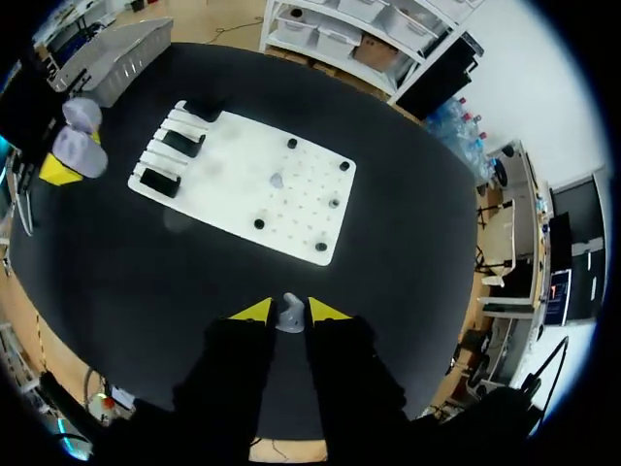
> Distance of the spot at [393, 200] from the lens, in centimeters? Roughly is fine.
Close to 30 cm.
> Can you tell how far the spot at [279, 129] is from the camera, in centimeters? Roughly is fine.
The depth is 28 cm.
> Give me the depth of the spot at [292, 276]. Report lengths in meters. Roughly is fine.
Looks like 0.25 m.
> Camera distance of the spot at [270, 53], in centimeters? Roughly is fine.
About 121 cm from the camera.
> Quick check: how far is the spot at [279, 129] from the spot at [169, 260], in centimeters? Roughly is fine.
It comes to 23 cm.
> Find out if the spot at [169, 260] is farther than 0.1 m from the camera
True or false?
true
